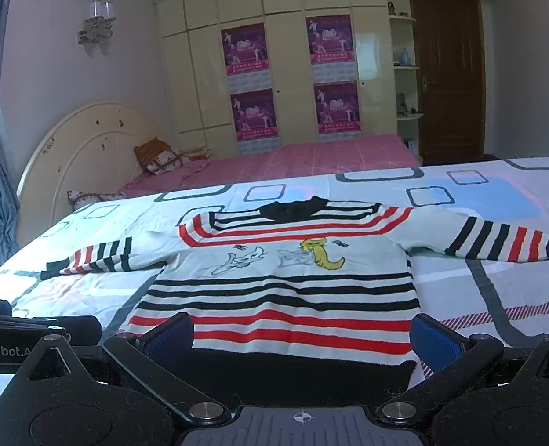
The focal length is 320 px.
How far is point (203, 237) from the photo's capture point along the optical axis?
66.7 centimetres

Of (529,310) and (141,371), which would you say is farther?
(529,310)

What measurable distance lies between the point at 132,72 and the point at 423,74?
2707 mm

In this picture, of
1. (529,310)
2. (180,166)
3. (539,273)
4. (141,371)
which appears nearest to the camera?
(141,371)

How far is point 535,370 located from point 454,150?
3.744 meters

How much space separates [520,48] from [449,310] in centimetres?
321.8

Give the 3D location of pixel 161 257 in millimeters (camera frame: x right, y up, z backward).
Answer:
(-216, -64, -600)

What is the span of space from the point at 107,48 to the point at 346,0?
6.347 ft

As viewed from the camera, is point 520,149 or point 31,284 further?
point 520,149

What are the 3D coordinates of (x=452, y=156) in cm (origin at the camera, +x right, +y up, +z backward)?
(189.5, 73.8, -309.9)

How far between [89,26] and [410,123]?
9.500 feet

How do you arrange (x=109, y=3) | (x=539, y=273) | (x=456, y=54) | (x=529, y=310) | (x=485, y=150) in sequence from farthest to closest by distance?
(x=485, y=150) > (x=456, y=54) > (x=109, y=3) > (x=539, y=273) > (x=529, y=310)

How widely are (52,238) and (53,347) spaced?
950mm

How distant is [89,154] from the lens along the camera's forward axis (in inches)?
64.84

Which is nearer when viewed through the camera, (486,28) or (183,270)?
(183,270)

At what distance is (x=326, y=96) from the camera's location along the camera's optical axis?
105.83 inches

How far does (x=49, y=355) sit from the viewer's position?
6.9 cm

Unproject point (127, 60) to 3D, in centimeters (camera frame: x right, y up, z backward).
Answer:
(-112.5, 122.2, -207.3)

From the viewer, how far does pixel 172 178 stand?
213.3 cm

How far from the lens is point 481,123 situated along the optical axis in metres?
3.009

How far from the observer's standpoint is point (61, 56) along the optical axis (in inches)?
54.96

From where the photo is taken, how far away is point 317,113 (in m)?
2.759

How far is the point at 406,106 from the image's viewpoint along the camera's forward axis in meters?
2.954
